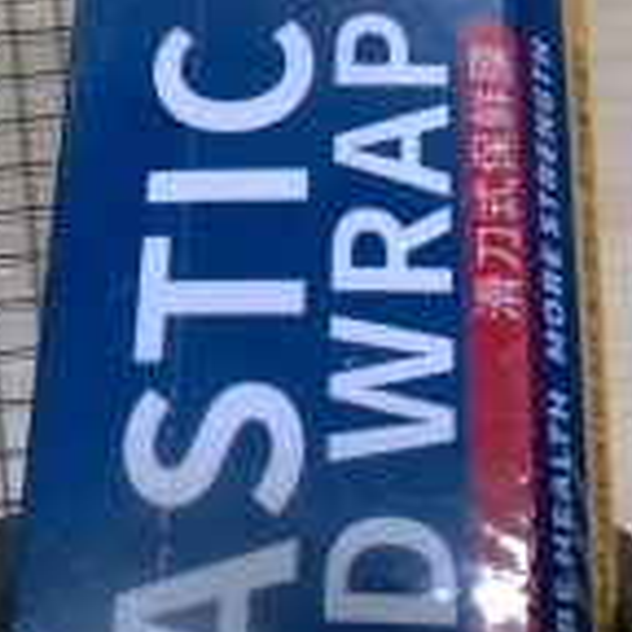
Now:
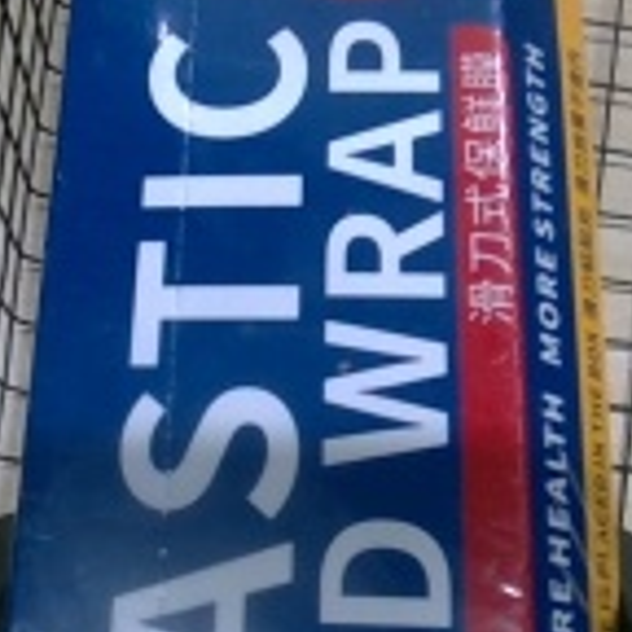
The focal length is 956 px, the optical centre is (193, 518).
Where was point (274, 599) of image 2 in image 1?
moved
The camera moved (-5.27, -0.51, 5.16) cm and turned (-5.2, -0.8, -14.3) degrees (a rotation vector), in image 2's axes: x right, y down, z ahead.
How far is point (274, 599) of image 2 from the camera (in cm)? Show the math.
Match in image 1: it moved, so can't triangulate
Depth ≈ 7.5 cm
